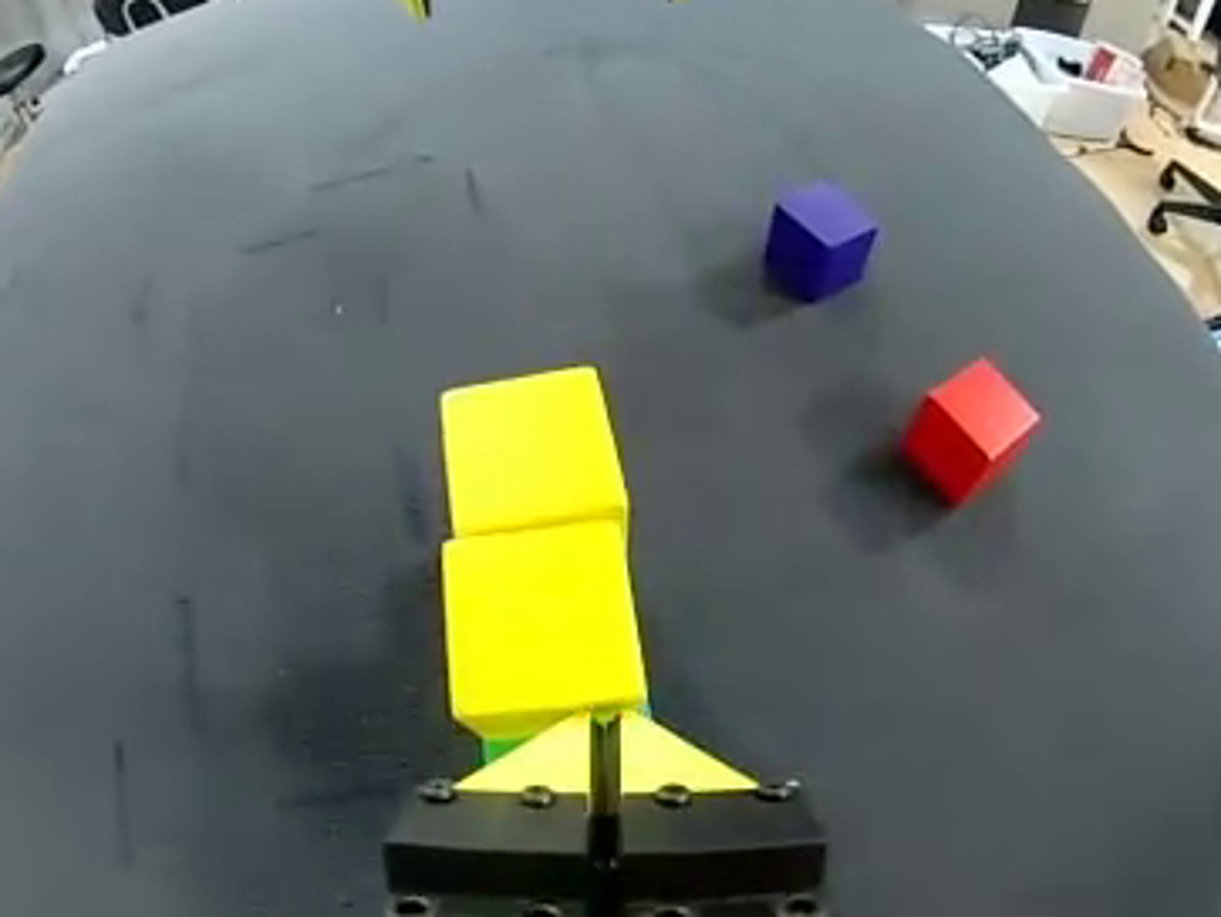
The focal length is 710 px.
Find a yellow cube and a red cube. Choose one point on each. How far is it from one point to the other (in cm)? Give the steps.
Yellow cube: at (527, 443), depth ~ 12.6 cm
Red cube: at (969, 426), depth ~ 19.8 cm
Offset in the image plane ~ 12.6 cm
Depth offset = 19.8 - 12.6 = 7.2 cm
Straight-line distance = sqrt(offset in the image plane**2 + depth offset**2) = sqrt(12.6**2 + 7.2**2) = 14.5 cm
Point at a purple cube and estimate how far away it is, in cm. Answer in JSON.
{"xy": [821, 234], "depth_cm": 24.1}
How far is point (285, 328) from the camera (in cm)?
26.1
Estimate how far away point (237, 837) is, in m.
0.163
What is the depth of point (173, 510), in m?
0.218
